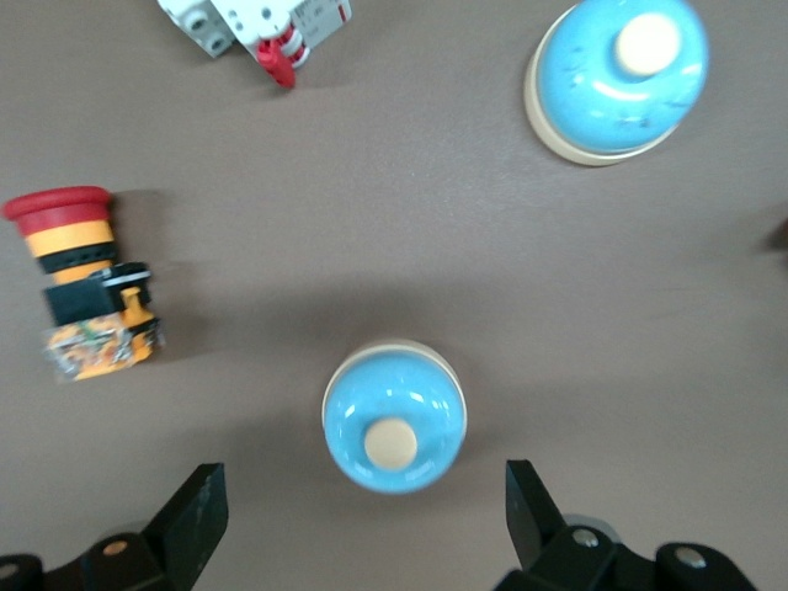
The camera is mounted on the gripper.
Operator: How wide should I open the fingers to get around the blue bell, in millimetres?
Robot: 59 millimeters
Operator: Tell me the distance from the viewpoint to the blue bell. (Unit: millimetres)
Robot: 182 millimeters.
